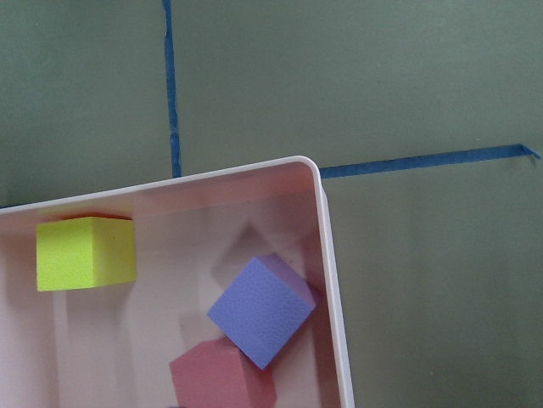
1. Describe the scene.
A pale pink plastic bin sits on a dull grey-green surface, seen from above. Inside it are a yellow block on the left and a purple block next to a red one on the right. Strips of blue tape are stuck to the surface outside the bin.
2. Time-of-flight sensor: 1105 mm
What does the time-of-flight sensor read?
The time-of-flight sensor reads 1105 mm.
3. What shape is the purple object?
Roughly a cube.
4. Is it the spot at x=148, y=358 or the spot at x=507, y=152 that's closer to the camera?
the spot at x=507, y=152
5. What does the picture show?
A pale pink bin holding a few coloured blocks, on a grey-green surface marked with blue tape.
